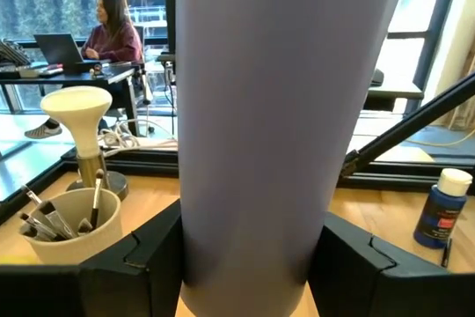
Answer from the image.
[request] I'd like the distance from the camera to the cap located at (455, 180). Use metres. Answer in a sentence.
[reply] The cap located at (455, 180) appears at a camera distance of 0.309 metres.
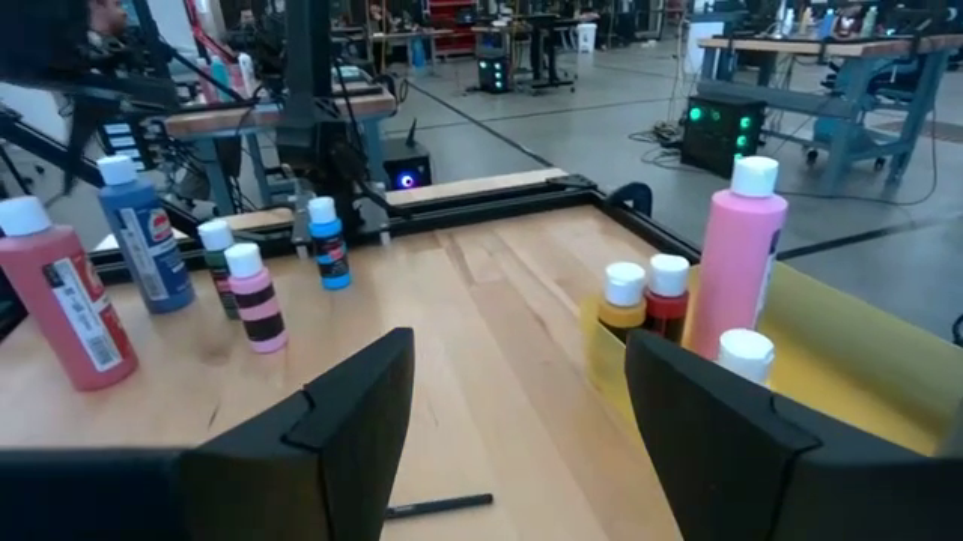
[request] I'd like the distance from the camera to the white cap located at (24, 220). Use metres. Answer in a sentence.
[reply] The white cap located at (24, 220) appears at a camera distance of 0.359 metres.
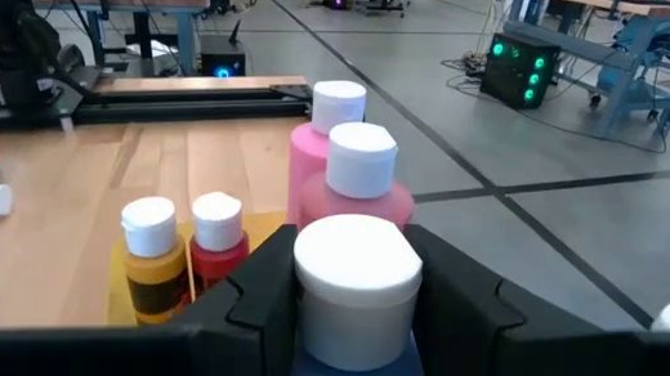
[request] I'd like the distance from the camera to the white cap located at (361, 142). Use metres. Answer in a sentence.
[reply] The white cap located at (361, 142) appears at a camera distance of 0.163 metres.
